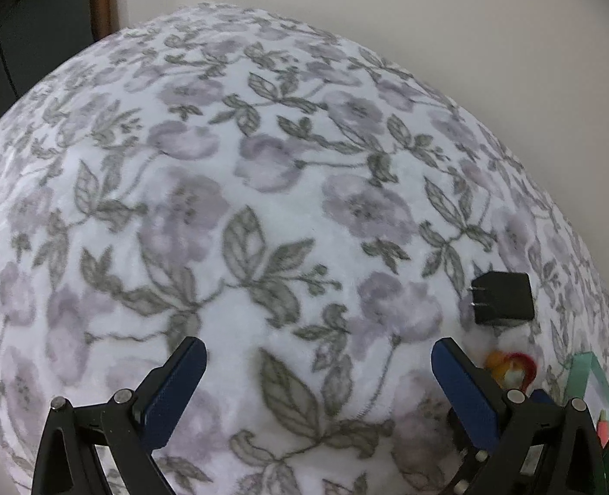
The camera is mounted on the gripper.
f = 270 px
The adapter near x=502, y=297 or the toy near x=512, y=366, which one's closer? The toy is nearer.
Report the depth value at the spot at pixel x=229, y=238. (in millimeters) Close to 163 millimeters.
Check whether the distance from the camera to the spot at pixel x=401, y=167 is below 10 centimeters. no
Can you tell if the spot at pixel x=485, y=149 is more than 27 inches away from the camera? no
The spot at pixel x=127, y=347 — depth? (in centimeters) The spot at pixel x=127, y=347 sits about 12.3 centimeters away.
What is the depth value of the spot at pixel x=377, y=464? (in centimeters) It's about 11.9 centimeters away.
